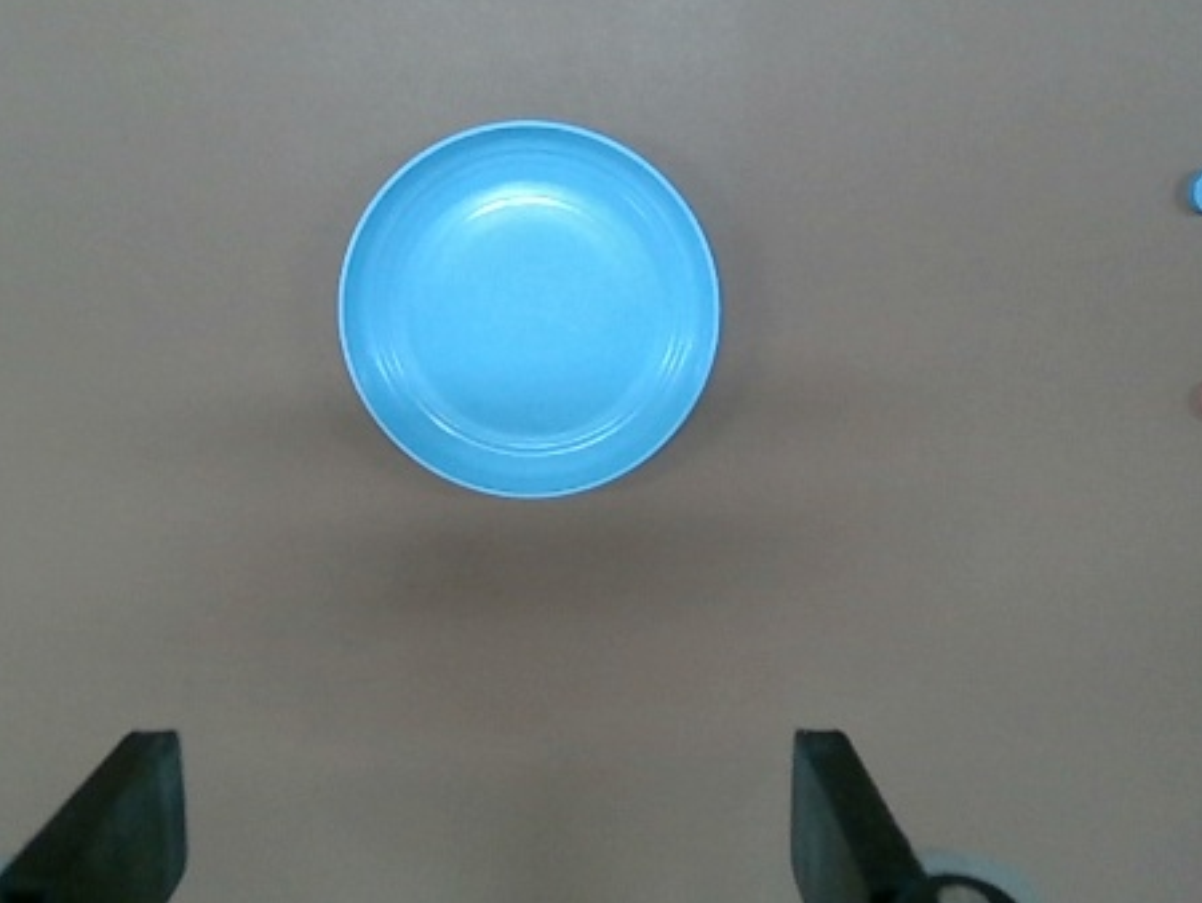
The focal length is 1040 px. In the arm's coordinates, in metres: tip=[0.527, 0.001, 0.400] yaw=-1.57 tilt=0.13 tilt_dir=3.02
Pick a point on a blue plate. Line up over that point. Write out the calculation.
Blue plate: at (527, 281)
Going straight down, the gripper lands at: (546, 320)
Offset right in the image ≈ -0.010 m
Offset up in the image ≈ 0.020 m
Image right, in the arm's axes = (cos(yaw), sin(yaw)) = (cos(-1.57), sin(-1.57)) = (0.001, -1.000)
Image up, in the arm's axes = (-sin(yaw), cos(yaw)) = (1.000, 0.001)
Move = offset right × image right + offset up × image up = -0.010 × (0.001, -1.000) + 0.020 × (1.000, 0.001) = (0.020, 0.010) m
Goal = tip + move = (0.527, 0.001) + (0.020, 0.010) = (0.547, 0.011) m
Length of the move = √(0.020² + 0.010²) = 0.022 m
Lined up before moving (within 0.02 m)? 0.022 ≥ 0.02, so no
